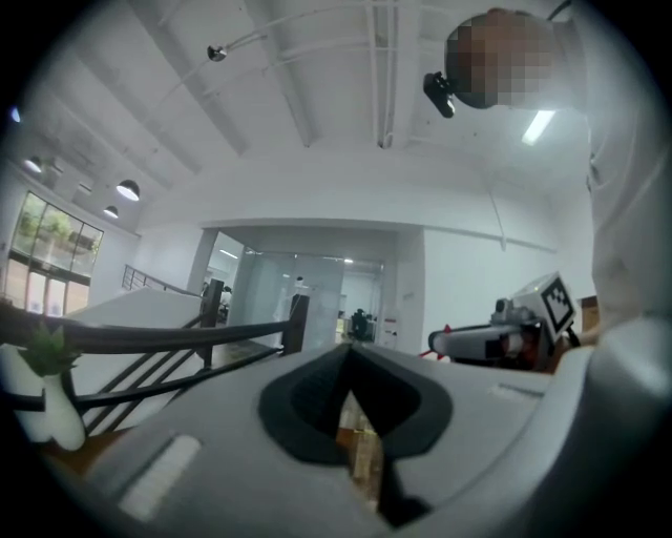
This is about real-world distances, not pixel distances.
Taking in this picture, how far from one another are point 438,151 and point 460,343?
2.782m

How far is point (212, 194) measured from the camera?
2.317 metres

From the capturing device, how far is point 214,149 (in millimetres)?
2261

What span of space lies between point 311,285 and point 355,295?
4.712 ft

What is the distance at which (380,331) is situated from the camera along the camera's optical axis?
280.3cm

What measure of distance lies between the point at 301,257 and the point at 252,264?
1.501m

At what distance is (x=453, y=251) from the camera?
1541 millimetres

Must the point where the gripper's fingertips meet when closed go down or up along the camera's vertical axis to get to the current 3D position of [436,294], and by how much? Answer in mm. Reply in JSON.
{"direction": "down", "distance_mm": 229}

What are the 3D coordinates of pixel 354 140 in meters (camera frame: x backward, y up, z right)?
(-2.127, 2.023, 0.172)

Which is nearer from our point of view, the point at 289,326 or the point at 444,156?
the point at 289,326

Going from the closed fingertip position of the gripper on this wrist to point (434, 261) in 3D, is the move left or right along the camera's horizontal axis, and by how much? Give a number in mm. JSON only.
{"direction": "right", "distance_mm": 955}

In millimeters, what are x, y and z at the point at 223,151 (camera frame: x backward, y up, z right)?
(-2357, 2371, -2472)

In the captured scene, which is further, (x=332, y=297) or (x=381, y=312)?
(x=332, y=297)

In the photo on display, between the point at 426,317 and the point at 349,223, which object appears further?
the point at 349,223

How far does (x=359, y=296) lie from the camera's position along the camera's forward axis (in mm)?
4626

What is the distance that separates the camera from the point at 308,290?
3.873 metres

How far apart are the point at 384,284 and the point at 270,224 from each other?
2641 mm

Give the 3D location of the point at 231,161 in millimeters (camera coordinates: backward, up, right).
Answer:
(-2521, 2199, -2323)

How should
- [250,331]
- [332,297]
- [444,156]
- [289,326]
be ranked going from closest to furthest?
[250,331]
[289,326]
[444,156]
[332,297]

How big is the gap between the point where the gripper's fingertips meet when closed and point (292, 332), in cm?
160.0

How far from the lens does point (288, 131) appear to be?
2.096m

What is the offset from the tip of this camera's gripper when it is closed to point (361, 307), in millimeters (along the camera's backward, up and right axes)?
(-4566, -1164, 542)

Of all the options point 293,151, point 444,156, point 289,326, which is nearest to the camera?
point 289,326

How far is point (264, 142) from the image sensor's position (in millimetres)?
2307

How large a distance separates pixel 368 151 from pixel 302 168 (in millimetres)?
992

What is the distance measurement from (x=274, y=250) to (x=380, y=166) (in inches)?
133.05

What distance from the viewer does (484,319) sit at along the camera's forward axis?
1314 millimetres
